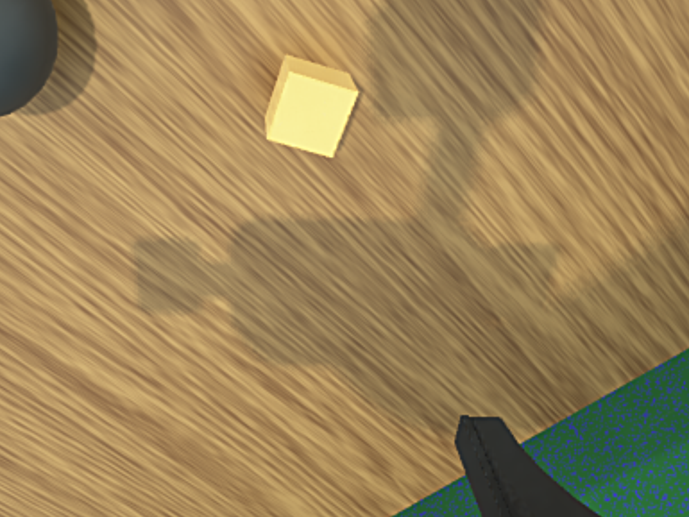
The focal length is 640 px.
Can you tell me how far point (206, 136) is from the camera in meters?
0.235

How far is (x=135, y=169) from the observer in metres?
0.237

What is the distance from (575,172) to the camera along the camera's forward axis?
26.5 cm

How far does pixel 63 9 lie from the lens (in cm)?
20.4

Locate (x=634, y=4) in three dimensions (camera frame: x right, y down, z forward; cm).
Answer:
(9.4, -8.5, 23.5)

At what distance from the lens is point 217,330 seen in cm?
28.1

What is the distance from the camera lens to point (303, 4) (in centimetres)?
21.7

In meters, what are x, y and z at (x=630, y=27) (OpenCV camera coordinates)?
(0.094, -0.078, 0.239)

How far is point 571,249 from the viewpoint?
28.4 cm

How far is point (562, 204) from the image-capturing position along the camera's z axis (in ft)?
0.893

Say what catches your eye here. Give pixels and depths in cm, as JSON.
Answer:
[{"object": "block", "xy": [310, 106], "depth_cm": 21.1}]
